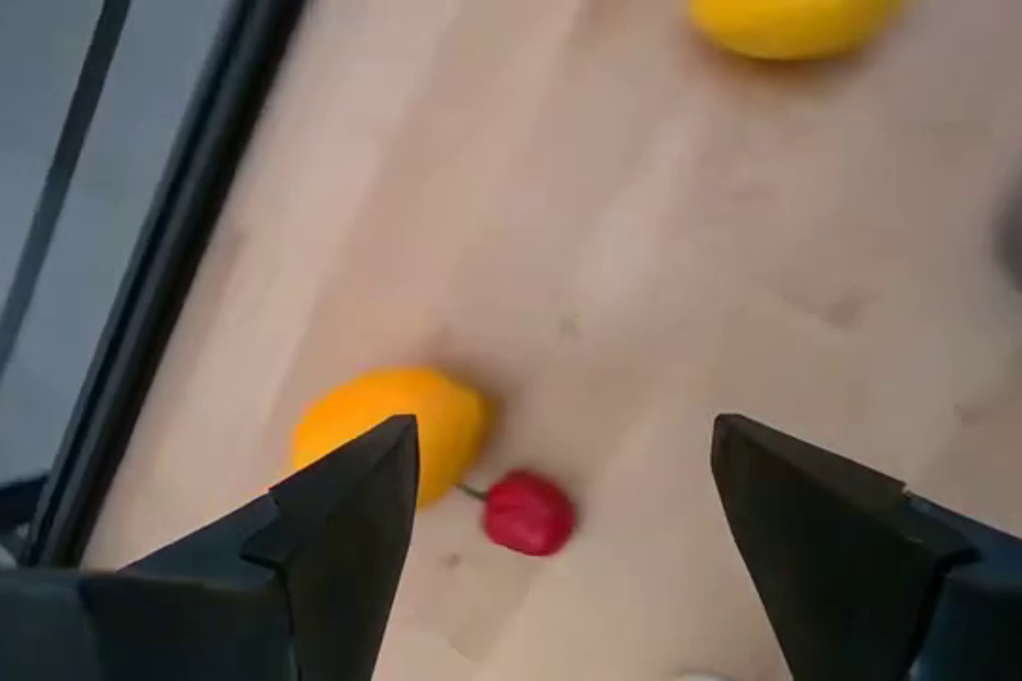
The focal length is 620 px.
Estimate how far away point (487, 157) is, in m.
0.244
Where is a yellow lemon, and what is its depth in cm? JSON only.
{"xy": [775, 29], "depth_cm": 18.8}
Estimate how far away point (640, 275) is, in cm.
23.1
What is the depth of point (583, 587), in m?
0.246
